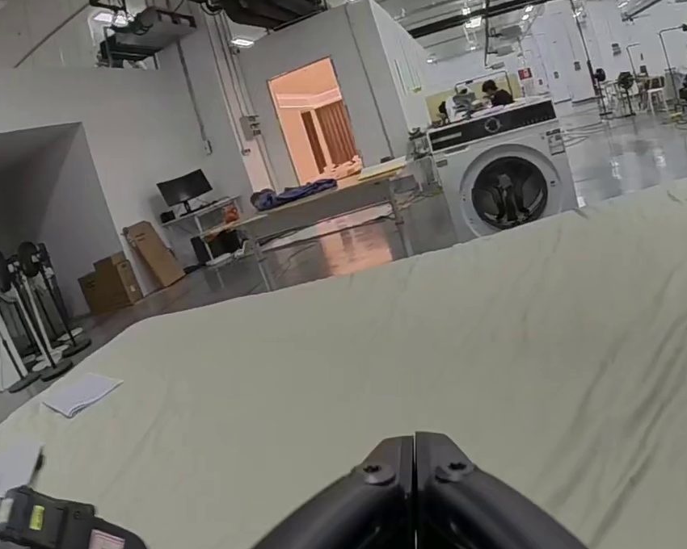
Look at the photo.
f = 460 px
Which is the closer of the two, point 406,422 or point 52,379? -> Point 406,422.
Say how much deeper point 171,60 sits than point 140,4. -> 0.95 m.
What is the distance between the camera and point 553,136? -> 1.80 m.
